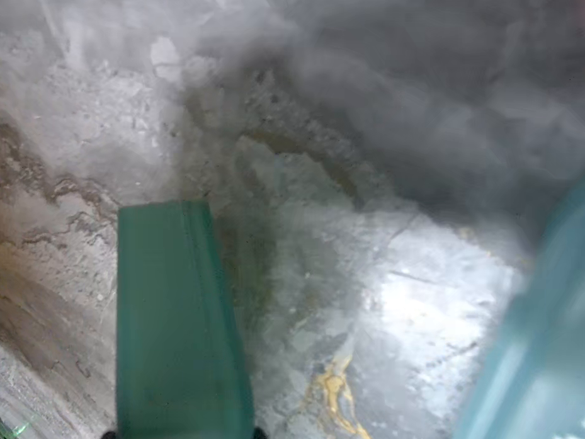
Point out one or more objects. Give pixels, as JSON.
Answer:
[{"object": "case", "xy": [179, 344]}]

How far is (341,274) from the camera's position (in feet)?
0.422

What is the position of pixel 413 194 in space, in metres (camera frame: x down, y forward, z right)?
(-0.006, 0.111, 0.027)

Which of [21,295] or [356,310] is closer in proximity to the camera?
[356,310]

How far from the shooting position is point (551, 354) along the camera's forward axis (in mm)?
98

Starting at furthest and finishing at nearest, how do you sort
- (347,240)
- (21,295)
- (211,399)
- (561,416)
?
(21,295), (347,240), (561,416), (211,399)

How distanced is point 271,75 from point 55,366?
0.260m

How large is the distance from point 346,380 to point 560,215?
0.075m

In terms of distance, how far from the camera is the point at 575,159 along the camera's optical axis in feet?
0.312

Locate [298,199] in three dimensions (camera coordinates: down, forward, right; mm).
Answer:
(-5, 125, 0)

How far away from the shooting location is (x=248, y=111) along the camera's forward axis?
121 mm

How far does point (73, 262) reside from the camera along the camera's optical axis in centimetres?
20.1

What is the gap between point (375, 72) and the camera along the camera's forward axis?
0.338 ft

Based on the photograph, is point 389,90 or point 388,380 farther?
point 388,380

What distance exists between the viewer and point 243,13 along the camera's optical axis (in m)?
0.110

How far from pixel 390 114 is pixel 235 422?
7.1 centimetres

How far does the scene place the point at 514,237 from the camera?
4.15 inches

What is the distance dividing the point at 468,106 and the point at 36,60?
0.154 m
